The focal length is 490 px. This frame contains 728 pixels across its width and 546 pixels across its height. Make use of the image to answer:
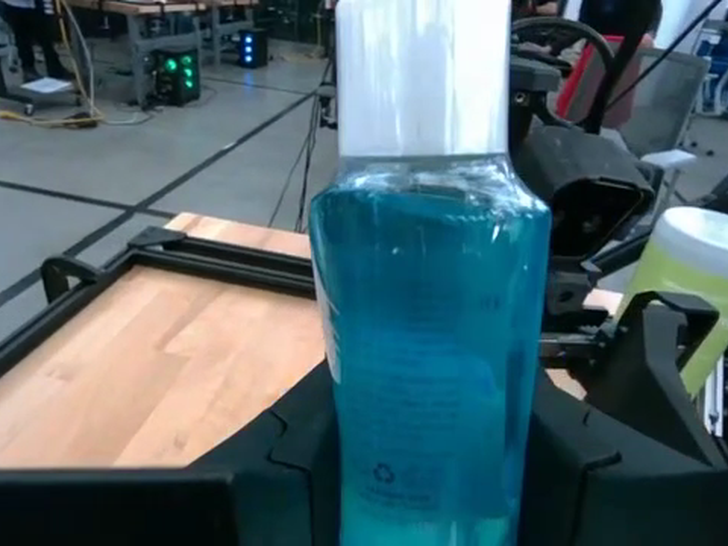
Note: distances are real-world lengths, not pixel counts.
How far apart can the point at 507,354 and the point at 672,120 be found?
255.5 centimetres

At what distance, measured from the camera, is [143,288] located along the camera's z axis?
627 mm

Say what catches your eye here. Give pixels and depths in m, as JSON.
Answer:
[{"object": "blue mouthwash bottle", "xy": [428, 304], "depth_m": 0.067}]

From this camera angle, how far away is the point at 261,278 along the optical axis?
2.163ft

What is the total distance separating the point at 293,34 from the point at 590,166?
646.0cm

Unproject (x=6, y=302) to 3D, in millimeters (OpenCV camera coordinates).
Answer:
(-1400, 116, 1903)

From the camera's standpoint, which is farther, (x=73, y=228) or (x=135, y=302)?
(x=73, y=228)

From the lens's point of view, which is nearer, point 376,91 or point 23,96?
point 376,91

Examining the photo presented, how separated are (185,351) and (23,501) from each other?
0.536 metres

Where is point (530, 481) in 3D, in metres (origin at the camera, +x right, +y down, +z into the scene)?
(0.025, 0.031, 0.073)

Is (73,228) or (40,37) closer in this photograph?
(73,228)

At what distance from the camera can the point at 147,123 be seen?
404.7cm

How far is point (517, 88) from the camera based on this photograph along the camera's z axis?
23.7 cm

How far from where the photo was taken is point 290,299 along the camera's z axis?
648 millimetres

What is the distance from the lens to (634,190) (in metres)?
0.200

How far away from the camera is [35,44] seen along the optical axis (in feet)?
14.053

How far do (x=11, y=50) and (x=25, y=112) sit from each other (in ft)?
3.020

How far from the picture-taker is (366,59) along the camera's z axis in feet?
0.236
